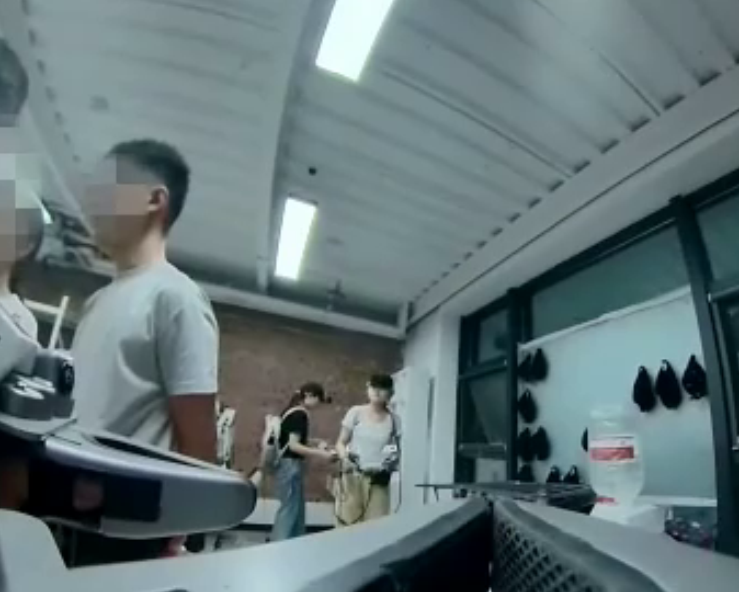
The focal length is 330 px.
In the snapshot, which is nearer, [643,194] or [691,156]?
[691,156]

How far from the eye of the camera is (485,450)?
3.41m

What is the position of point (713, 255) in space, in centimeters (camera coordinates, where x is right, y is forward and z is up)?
(226.4, 145.9, 36.6)

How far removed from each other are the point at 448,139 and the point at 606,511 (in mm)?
2609

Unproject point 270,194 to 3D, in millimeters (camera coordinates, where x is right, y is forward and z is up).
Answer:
(-856, 2936, 857)

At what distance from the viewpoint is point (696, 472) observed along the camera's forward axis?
45.57 inches

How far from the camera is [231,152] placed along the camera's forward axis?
2.90m

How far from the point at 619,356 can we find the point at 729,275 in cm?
100.3

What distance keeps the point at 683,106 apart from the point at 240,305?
536.6 cm

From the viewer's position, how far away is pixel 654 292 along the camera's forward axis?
1892 mm

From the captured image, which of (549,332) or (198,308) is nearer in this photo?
(198,308)

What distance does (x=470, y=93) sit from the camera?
1.98m

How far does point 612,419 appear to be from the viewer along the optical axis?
123.3 cm

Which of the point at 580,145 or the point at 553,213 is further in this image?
the point at 553,213

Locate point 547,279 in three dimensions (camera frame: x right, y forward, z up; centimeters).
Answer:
(180.7, 310.6, 20.6)

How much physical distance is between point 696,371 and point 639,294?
87.4 centimetres

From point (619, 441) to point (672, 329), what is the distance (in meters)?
1.08

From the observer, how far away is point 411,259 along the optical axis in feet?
13.34

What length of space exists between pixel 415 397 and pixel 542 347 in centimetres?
186.4

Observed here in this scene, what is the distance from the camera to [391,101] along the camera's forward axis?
2.20 metres

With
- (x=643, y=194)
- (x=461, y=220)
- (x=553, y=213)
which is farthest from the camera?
(x=461, y=220)

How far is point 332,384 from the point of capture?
4.97 m

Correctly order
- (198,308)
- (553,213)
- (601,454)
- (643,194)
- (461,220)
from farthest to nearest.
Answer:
(461,220)
(553,213)
(643,194)
(601,454)
(198,308)
